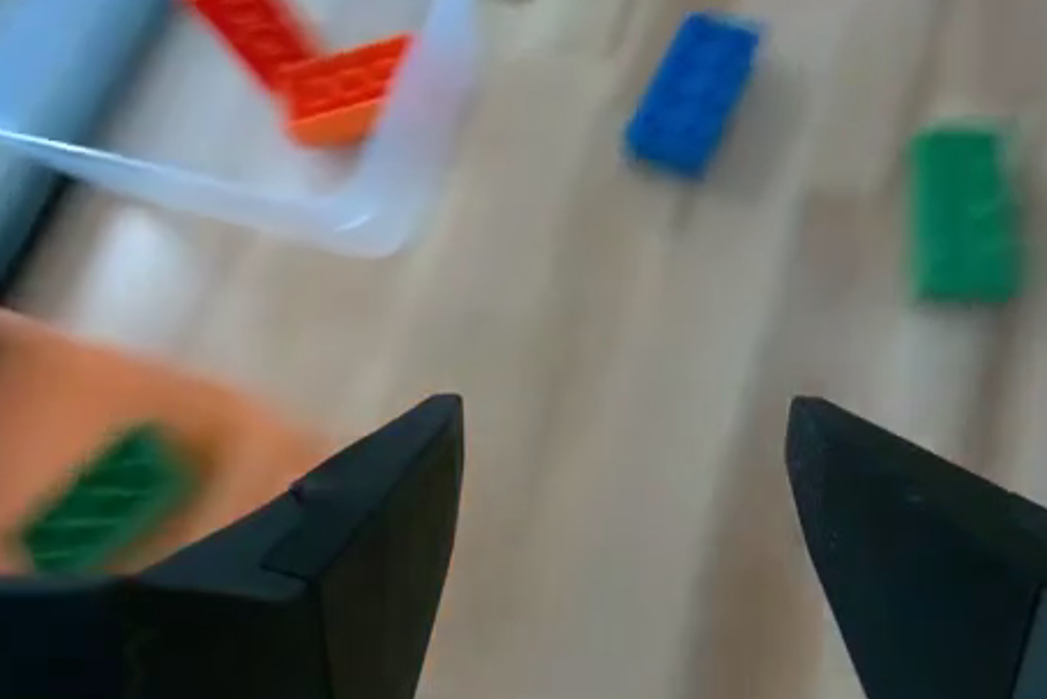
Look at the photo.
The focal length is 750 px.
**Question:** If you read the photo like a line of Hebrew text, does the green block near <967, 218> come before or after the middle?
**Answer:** Before.

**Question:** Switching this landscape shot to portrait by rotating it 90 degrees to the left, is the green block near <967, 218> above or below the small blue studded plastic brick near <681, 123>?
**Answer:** Above.

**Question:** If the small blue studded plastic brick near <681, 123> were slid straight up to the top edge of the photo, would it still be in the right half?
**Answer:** Yes.

